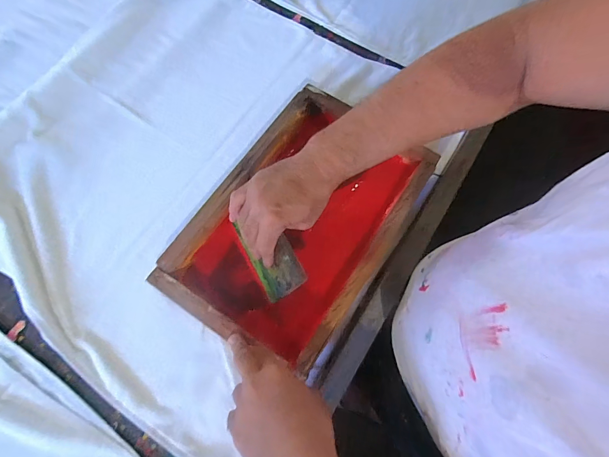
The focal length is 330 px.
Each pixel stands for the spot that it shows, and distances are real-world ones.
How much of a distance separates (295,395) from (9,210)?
54.5 cm

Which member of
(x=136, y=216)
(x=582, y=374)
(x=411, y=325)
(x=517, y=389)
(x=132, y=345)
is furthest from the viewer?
(x=136, y=216)

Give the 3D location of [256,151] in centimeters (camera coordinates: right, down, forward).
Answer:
(-7.8, -12.5, 52.4)

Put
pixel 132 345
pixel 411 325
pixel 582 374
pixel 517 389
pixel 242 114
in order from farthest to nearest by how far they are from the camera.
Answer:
pixel 242 114 → pixel 132 345 → pixel 411 325 → pixel 517 389 → pixel 582 374

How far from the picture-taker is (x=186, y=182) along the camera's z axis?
1.796ft

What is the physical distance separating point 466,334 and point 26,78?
881mm

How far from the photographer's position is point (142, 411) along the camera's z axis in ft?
1.399

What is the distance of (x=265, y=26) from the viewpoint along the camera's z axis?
0.666m

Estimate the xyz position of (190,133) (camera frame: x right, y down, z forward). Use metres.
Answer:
(-0.208, -0.171, 0.582)

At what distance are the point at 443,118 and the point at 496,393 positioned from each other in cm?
25.6

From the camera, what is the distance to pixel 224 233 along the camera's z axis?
1.648 feet

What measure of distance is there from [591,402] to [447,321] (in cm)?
13.4

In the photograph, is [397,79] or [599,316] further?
[397,79]

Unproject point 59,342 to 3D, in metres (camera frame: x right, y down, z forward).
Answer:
(-0.348, 0.160, 0.451)

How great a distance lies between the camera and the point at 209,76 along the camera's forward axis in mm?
630

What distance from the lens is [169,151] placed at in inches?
22.29

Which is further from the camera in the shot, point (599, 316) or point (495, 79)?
point (495, 79)

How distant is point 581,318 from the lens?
22.9 centimetres

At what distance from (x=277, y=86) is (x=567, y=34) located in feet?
1.478

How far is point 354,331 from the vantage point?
0.496 metres

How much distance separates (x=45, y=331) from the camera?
45.0cm

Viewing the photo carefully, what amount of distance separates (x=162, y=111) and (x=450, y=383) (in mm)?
604

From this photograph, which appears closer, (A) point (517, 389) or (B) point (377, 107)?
(A) point (517, 389)
